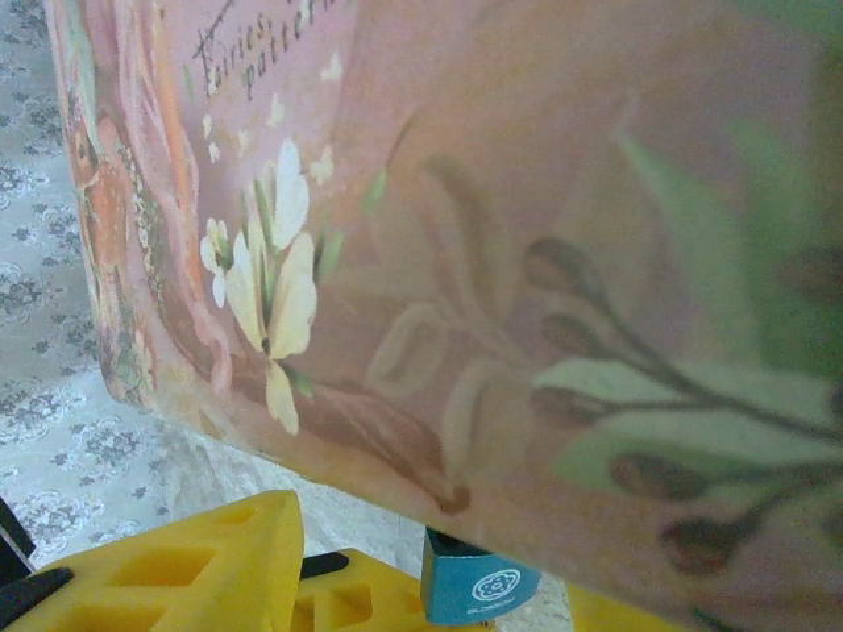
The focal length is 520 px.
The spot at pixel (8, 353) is 44 mm above the table.
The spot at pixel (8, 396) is 48 mm above the table.
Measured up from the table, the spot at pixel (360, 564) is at 0 mm.
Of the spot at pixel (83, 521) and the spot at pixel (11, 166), the spot at pixel (11, 166) is higher.
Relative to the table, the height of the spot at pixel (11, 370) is 43 mm.
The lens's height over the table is 66 mm.
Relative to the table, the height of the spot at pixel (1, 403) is 53 mm.
